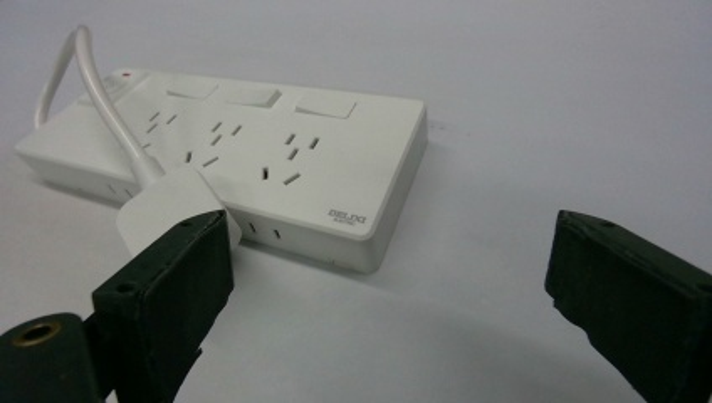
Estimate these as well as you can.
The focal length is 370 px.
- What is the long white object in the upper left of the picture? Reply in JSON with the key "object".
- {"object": "power strip"}
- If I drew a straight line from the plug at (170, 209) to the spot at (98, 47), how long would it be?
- 30.9cm
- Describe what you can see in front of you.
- A white power strip with several sockets and switches lies on a plain, pale surface. A white plug with a cord sits at its near side. My two dark gripper fingers are visible at the bottom left and bottom right.
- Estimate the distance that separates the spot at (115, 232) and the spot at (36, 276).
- 3.8cm
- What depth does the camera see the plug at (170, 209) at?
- 12.6cm
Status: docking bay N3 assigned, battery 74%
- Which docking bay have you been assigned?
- Docking bay N3.
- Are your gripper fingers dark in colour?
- Yes, they are dark.
